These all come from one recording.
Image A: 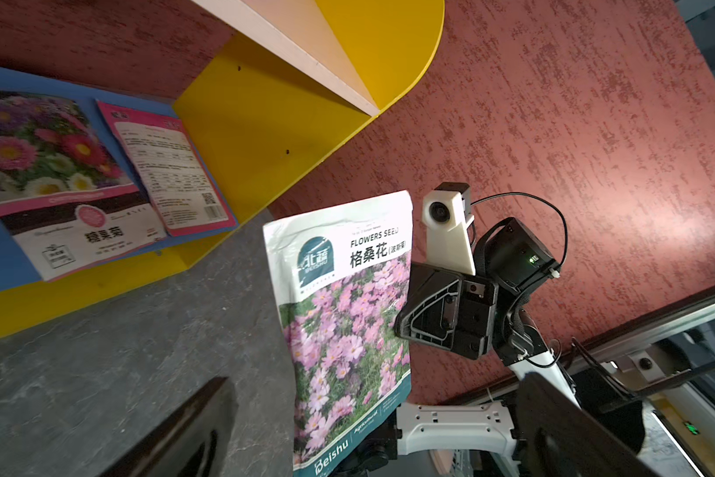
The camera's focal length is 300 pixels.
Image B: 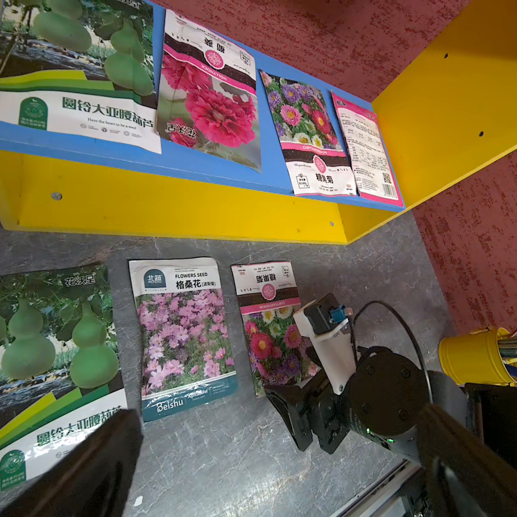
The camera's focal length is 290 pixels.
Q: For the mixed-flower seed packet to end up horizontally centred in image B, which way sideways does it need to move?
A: right
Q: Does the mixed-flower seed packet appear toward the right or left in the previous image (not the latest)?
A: left
